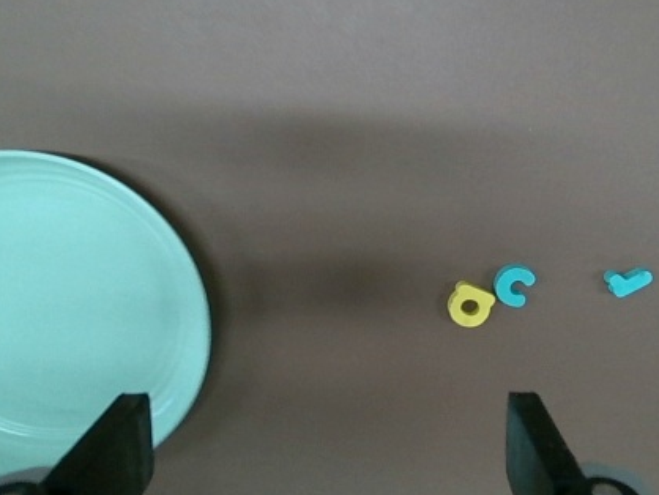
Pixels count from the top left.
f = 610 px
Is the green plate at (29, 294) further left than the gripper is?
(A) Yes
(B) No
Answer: (A) Yes
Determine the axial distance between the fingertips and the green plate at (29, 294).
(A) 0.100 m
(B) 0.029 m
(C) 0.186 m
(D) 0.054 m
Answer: (C) 0.186 m
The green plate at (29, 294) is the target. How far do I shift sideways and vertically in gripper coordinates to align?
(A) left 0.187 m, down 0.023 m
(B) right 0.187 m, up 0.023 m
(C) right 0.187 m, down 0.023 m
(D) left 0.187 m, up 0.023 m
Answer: (A) left 0.187 m, down 0.023 m
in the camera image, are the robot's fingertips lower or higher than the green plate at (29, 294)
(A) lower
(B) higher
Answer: (A) lower
